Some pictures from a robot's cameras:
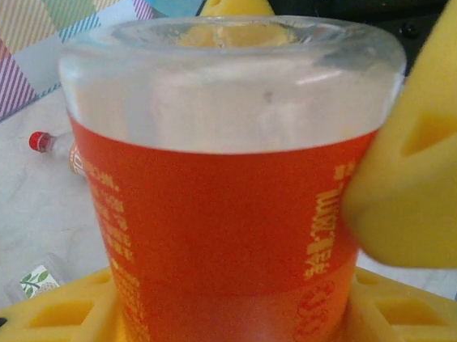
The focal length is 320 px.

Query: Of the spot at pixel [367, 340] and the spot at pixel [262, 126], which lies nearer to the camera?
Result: The spot at pixel [262, 126], I think.
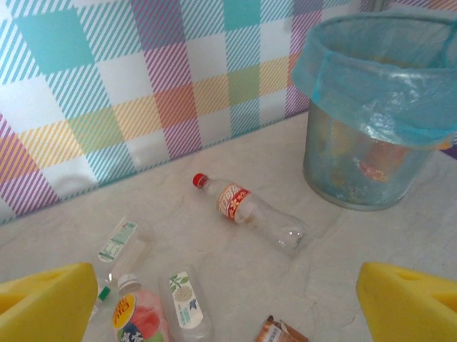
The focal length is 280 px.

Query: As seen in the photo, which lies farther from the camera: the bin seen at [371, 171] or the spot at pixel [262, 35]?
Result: The spot at pixel [262, 35] lies farther out.
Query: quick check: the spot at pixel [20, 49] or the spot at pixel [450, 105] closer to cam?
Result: The spot at pixel [450, 105] is in front.
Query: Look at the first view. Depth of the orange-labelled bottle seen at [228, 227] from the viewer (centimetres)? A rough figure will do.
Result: The depth is 5 centimeters.
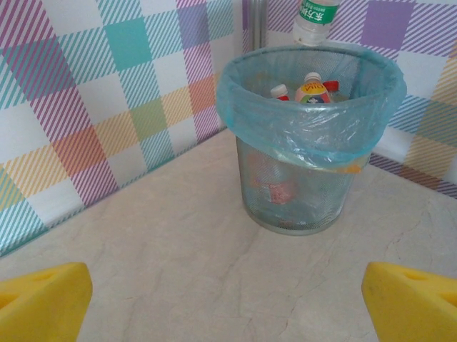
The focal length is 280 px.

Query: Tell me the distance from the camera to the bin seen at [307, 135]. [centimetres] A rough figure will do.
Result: About 37 centimeters from the camera.
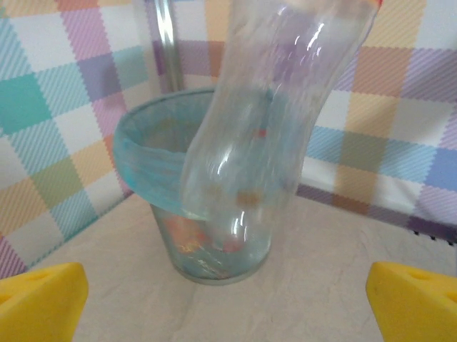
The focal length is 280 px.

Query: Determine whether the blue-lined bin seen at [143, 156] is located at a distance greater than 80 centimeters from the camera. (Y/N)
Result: N.
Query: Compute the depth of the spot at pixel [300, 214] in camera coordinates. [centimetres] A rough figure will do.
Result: 64 centimeters, roughly.
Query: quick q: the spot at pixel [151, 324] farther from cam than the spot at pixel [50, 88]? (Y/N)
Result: N.
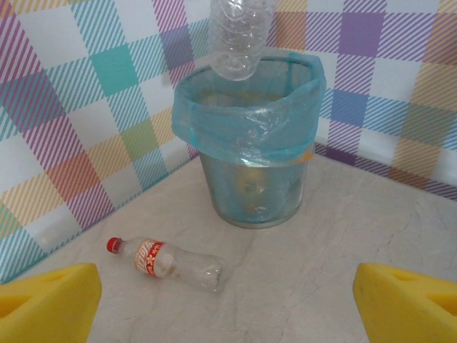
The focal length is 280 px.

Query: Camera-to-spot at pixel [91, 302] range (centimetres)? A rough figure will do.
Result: Somewhere near 9 centimeters.
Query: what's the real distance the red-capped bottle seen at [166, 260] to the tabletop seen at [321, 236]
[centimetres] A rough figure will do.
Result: Around 31 centimeters, point to point.
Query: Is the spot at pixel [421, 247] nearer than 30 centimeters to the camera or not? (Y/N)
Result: N.
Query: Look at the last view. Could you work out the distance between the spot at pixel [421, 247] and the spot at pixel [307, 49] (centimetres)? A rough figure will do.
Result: About 52 centimeters, straight-line.
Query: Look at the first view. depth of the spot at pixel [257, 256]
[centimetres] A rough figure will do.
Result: Around 5 centimeters.
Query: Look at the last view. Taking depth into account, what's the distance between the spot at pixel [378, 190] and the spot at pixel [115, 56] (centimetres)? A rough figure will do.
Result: That's roughly 65 centimeters.
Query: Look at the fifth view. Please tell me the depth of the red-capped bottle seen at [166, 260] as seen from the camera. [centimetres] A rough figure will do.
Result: Looks like 50 centimeters.
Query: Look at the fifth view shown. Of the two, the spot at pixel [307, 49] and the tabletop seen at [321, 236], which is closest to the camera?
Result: The tabletop seen at [321, 236] is closer to the camera.
